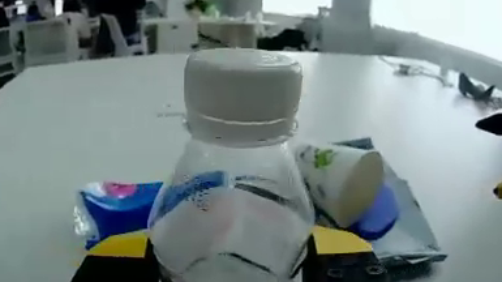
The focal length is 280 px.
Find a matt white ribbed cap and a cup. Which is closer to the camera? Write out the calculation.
Matt white ribbed cap: pixel (241, 90), depth ≈ 6.6 cm
Cup: pixel (343, 175), depth ≈ 21.1 cm
Comparison: 6.6 < 21.1
Answer: matt white ribbed cap
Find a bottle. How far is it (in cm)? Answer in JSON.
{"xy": [230, 223], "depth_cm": 7.2}
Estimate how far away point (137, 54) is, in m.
2.631
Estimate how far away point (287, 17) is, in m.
3.751
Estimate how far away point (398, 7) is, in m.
2.169
